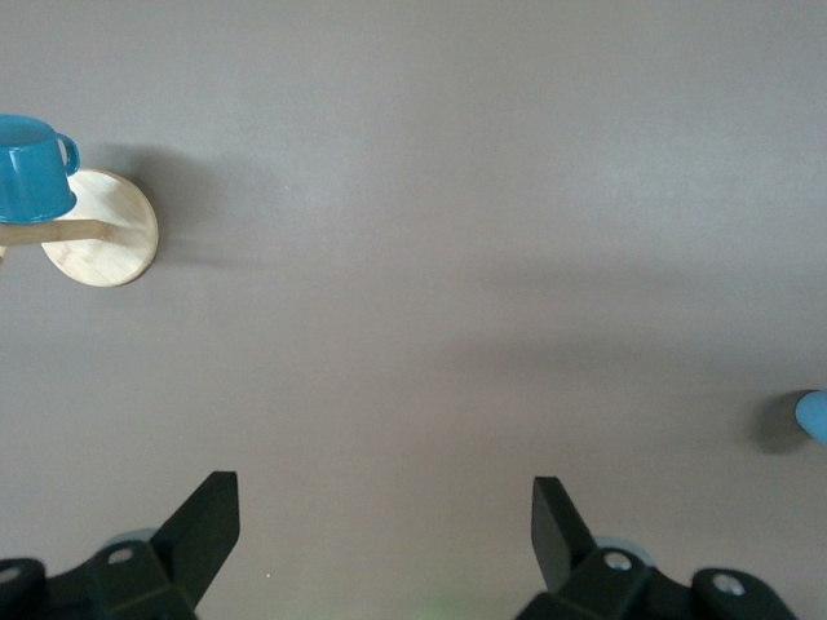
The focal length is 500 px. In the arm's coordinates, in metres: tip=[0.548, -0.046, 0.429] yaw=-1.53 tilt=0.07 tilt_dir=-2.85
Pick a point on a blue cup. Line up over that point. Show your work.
Blue cup: pixel (35, 194)
Spot straight below the gripper: (402, 311)
Offset right in the picture ≈ -0.309 m
Offset up in the picture ≈ 0.131 m
Picture right, in the arm's axes = (cos(yaw), sin(yaw)) = (cos(-1.53), sin(-1.53)) = (0.041, -0.999)
Picture up, in the arm's axes = (-sin(yaw), cos(yaw)) = (0.999, 0.041)
Move = offset right · picture right + offset up · picture up = -0.309 · (0.041, -0.999) + 0.131 · (0.999, 0.041) = (0.118, 0.314) m
New position = tip + move = (0.548, -0.046) + (0.118, 0.314) = (0.666, 0.268) m
Length of the move = √(0.118² + 0.314²) = 0.335 m
Lined up before the move (within 0.02 m)? 0.335 ≥ 0.02, so no
